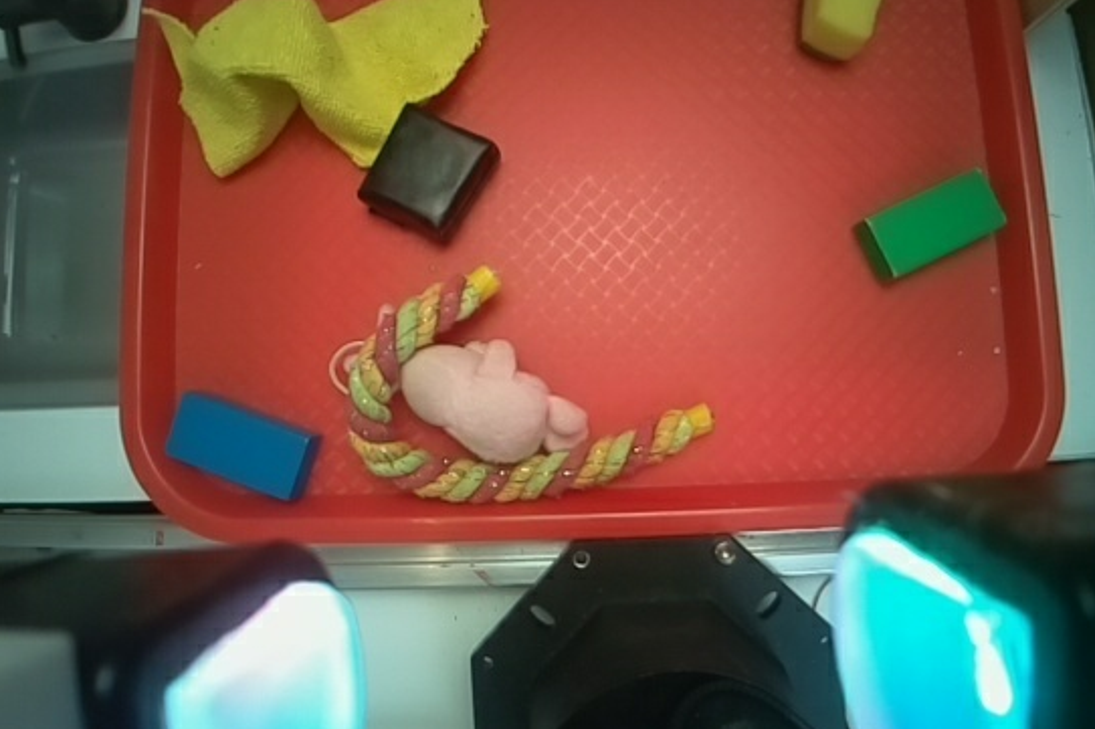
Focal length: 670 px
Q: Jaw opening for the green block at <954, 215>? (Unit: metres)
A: About 0.029 m, judging by the image.
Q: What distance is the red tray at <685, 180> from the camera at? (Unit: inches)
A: Close to 11.9 in.
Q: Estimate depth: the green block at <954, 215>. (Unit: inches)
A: It's roughly 11.5 in from the lens.
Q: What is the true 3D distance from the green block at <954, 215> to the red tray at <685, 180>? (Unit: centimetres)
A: 12.1 cm
